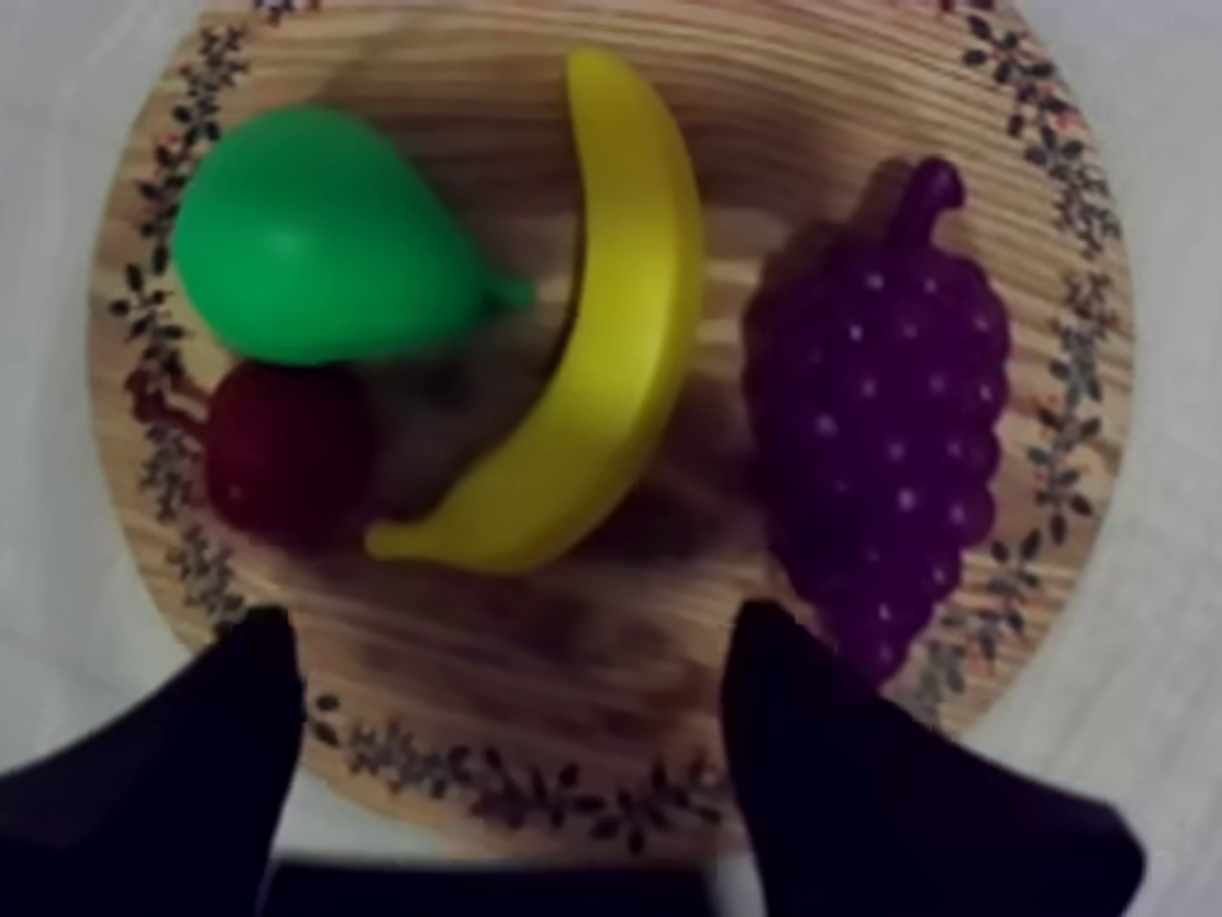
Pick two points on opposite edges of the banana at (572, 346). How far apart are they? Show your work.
True size ≈ 12.7 cm
Endpoints: (477, 570), (671, 115)
Size in pixels = √((671 − 477)² + (570 − 115)²) = 495 px
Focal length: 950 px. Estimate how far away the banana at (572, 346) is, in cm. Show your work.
Distance = focal length × true size / size in pixels = 950 × 12.7 / 495 = 24.4 cm
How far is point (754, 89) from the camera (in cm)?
24.4
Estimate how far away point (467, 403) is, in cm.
26.3
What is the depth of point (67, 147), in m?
0.265
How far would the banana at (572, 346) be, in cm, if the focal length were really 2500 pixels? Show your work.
Distance = focal length × true size / size in pixels = 2500 × 12.7 / 495 = 64.1 cm
